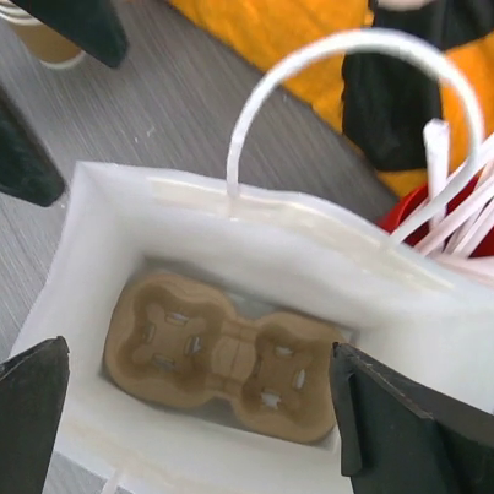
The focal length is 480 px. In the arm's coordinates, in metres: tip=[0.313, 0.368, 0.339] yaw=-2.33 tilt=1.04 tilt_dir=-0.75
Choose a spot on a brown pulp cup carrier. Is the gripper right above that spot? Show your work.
Brown pulp cup carrier: at (183, 349)
Going straight down, the gripper lands at: (203, 367)
Error right in the picture ~ -0.019 m
Error up in the picture ~ 0.016 m
Picture right, in the arm's axes = (cos(yaw), sin(yaw)) = (cos(-2.33), sin(-2.33)) = (-0.688, -0.725)
Picture up, in the arm's axes = (-sin(yaw), cos(yaw)) = (0.725, -0.688)
Move = error right * picture right + error up * picture up = -0.019 * (-0.688, -0.725) + 0.016 * (0.725, -0.688) = (0.025, 0.003) m
Goal = tip + move = (0.313, 0.368) + (0.025, 0.003) = (0.338, 0.371) m
Length of the move = sqrt(0.025**2 + 0.003**2) = 0.025 m
Lined up (within 0.02 m)? 0.025 >= 0.02, so no
